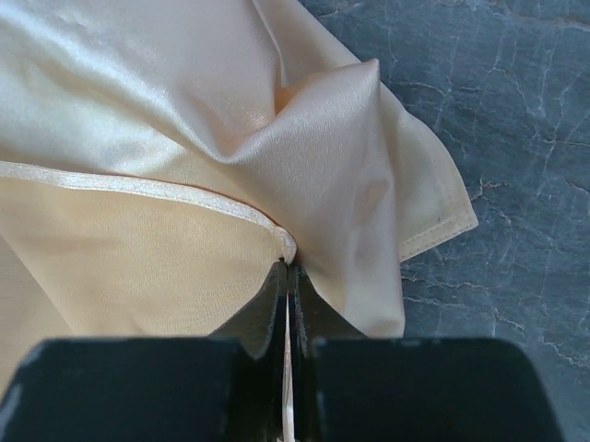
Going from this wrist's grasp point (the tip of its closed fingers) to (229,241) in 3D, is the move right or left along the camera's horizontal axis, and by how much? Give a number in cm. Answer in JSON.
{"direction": "left", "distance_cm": 2.5}

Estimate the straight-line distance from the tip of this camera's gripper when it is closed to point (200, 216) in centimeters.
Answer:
4.3

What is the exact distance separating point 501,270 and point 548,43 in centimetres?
8.9

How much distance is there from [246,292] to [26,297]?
0.360 ft

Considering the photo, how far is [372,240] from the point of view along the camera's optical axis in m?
0.144

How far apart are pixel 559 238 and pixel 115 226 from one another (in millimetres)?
187

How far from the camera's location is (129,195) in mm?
150

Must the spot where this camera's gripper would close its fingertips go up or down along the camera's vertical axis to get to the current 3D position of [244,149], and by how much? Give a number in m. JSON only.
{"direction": "up", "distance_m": 0.046}

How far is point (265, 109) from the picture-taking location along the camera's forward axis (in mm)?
135

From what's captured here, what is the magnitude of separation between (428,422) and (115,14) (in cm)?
15.8

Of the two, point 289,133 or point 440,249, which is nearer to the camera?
point 289,133

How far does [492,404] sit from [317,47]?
5.15 inches

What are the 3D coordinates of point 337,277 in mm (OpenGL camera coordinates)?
(18, -23, -146)

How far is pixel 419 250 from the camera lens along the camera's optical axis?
153mm

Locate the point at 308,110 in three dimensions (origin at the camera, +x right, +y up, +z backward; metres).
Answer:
(0.005, 0.038, -0.124)

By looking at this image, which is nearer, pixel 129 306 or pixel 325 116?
pixel 325 116

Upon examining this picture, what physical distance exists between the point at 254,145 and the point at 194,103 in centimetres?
3.0

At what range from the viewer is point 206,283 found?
0.519ft

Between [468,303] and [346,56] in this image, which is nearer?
[346,56]

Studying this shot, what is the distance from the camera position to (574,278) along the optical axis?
0.151m

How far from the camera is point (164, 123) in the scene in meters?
0.133

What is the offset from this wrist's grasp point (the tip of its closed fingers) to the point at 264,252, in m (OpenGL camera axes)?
(-0.010, 0.008, -0.001)

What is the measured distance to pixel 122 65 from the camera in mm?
130

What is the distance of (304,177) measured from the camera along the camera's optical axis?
0.129 m

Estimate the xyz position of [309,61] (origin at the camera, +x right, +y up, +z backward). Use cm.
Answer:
(0.6, 6.1, -13.6)
